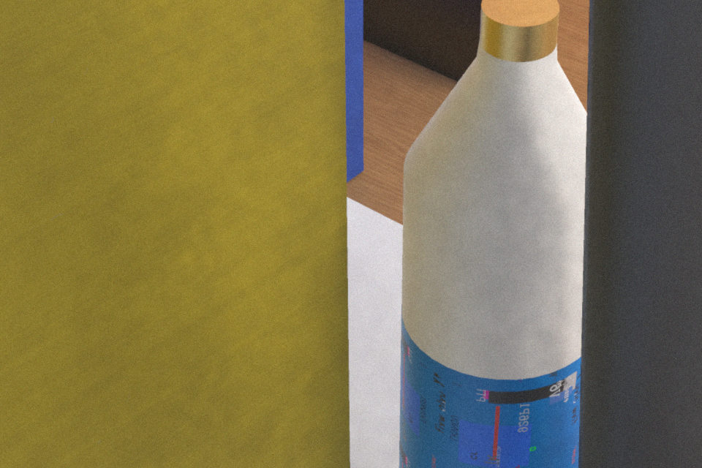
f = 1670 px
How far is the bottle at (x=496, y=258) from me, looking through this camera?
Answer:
66.6 centimeters.
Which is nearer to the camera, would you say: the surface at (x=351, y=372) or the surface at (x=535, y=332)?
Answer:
The surface at (x=535, y=332).
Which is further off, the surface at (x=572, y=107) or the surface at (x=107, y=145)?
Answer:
The surface at (x=572, y=107).
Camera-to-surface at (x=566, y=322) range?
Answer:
69.6 centimeters.
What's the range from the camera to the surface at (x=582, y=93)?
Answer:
225.0 centimeters.
